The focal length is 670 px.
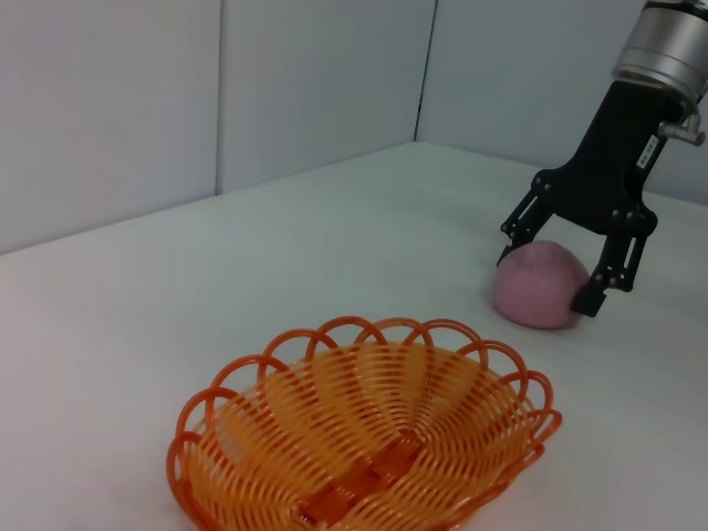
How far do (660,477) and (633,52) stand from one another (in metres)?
0.232

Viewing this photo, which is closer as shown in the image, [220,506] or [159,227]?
[220,506]

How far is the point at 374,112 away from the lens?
761mm

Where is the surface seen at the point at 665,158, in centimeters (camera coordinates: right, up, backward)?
(34.5, 11.9, -73.7)

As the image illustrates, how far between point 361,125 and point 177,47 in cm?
28.1

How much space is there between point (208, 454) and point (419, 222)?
36.8 cm

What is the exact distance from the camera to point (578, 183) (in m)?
0.407

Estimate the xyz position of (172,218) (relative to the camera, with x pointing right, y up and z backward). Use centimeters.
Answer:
(-13.9, 4.0, -53.9)

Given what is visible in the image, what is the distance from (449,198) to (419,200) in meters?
0.036

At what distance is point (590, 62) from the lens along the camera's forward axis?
2.424ft

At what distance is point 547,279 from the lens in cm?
41.1

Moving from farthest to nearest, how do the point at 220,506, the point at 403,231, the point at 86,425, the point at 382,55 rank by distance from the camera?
the point at 382,55
the point at 403,231
the point at 86,425
the point at 220,506

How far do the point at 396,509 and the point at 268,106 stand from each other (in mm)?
430

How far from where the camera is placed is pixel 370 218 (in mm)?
585

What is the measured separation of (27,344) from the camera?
0.355 meters

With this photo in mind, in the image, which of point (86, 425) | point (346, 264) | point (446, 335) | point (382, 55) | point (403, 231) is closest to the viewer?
point (86, 425)

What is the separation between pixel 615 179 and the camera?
391mm

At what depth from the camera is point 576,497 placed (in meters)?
0.289

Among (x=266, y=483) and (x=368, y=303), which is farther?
(x=368, y=303)

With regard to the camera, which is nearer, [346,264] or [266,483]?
[266,483]

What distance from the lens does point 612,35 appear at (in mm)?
719

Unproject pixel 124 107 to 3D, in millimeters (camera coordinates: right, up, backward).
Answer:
(-158, 115, -485)

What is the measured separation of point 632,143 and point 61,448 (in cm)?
33.3
